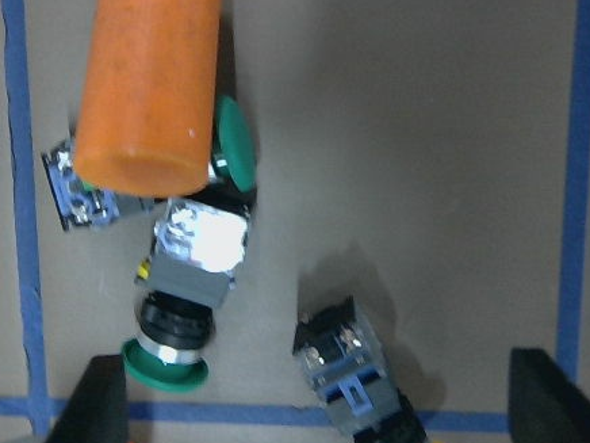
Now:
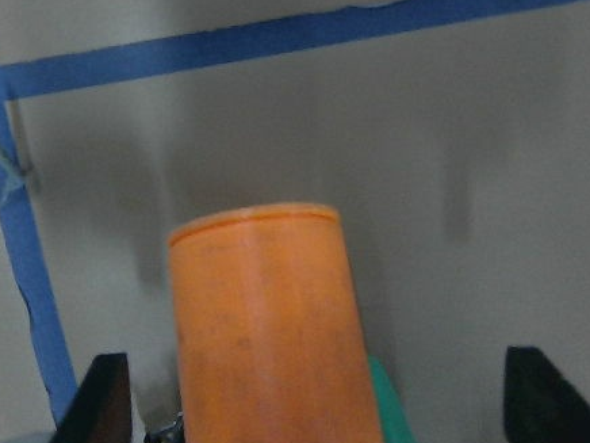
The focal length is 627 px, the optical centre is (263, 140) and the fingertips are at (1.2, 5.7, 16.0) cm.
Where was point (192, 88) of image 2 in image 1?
out of view
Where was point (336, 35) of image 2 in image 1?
out of view
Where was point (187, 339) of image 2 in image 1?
[99, 13]
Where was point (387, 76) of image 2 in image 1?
out of view
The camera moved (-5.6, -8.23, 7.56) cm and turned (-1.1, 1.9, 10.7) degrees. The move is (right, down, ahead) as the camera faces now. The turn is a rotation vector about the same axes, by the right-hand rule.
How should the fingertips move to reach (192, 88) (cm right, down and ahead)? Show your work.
Match in image 1: out of view, so can't triangulate
Estimated depth ≈ 17.9 cm
Right of the camera = (x − centre x) × depth / focal length = (192 − 263) × 17.9 / 627 = -2.0 cm
Down from the camera = (y − centre y) × depth / focal length = (88 − 140) × 17.9 / 627 = -1.5 cm
Offset = (right, down, depth) − fingertips = (-2.0, -1.5, 17.9) − (1.2, 5.7, 16.0) = (-3.2, -7.2, 1.9) cm
Is that point where the fingertips would close? no
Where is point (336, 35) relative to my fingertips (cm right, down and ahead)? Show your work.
Match in image 1: out of view, so can't triangulate
Estimated depth ≈ 17.6 cm
Right of the camera = (x − centre x) × depth / focal length = (336 − 263) × 17.6 / 627 = 2.0 cm
Down from the camera = (y − centre y) × depth / focal length = (35 − 140) × 17.6 / 627 = -2.9 cm
Offset = (right, down, depth) − fingertips = (2.0, -2.9, 17.6) − (1.2, 5.7, 16.0) = (0.8, -8.6, 1.6) cm
Is that point where the fingertips would close? no
